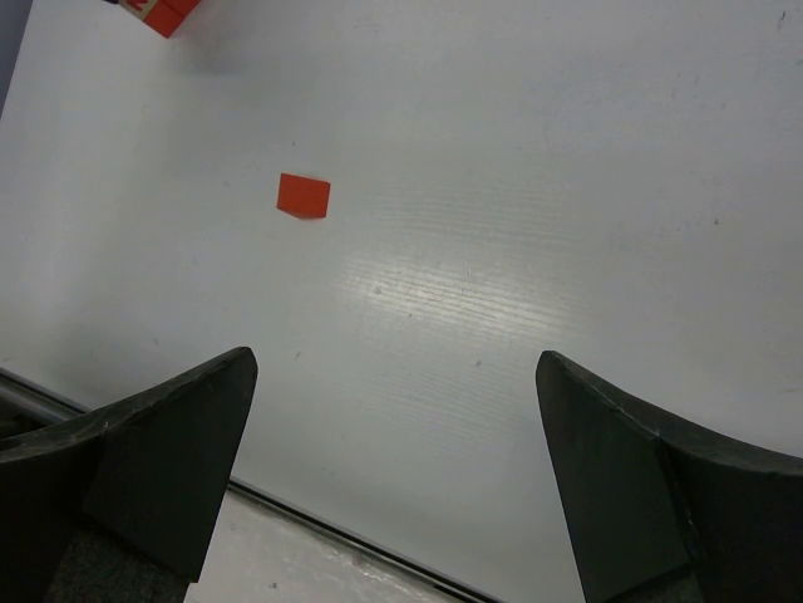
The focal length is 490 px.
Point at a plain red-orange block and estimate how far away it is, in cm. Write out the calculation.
Location: (303, 195)
Edge pixels: (279, 194), (327, 200)
Size in pixels = sqrt((327 - 279)^2 + (200 - 194)^2) = 48 px
Real size: about 3.8 cm
Distance = focal length * real size / size in pixels = 490 * 3.8 / 48 = 38.8 cm
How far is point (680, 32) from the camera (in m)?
0.297
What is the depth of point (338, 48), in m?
0.410
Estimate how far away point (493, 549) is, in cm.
30.4
